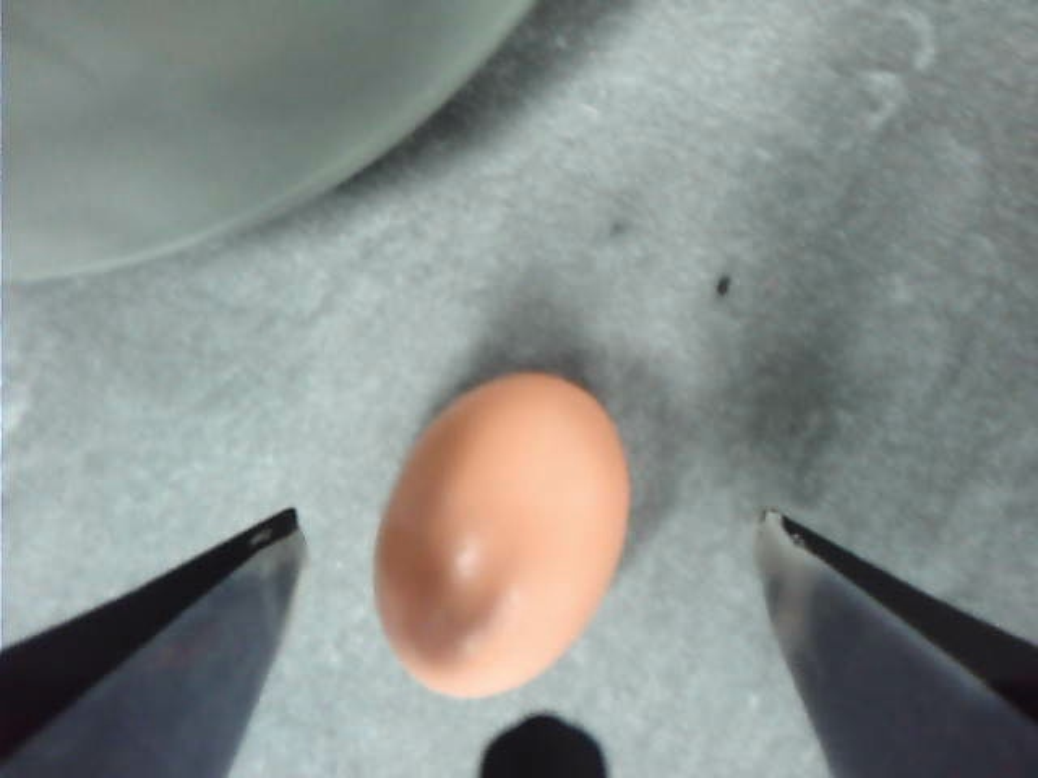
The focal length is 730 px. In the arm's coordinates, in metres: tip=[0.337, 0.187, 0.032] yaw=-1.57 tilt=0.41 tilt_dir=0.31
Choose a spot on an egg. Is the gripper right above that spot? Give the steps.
Egg: at (503, 530)
Where the gripper would land: (531, 527)
Gap right in the image ≈ -0.003 m
Gap up in the image ≈ 0.001 m
Image right, in the arm's axes = (cos(yaw), sin(yaw)) = (cos(-1.57), sin(-1.57)) = (0.001, -1.000)
Image up, in the arm's axes = (-sin(yaw), cos(yaw)) = (1.000, 0.001)
Move = gap right × image right + gap up × image up = -0.003 × (0.001, -1.000) + 0.001 × (1.000, 0.001) = (0.001, 0.003) m
New position = tip + move = (0.337, 0.187) + (0.001, 0.003) = (0.338, 0.190) m
Distance to move = √(0.001² + 0.003²) = 0.003 m
Lined up (within 0.02 m)? 0.003 < 0.02, so yes
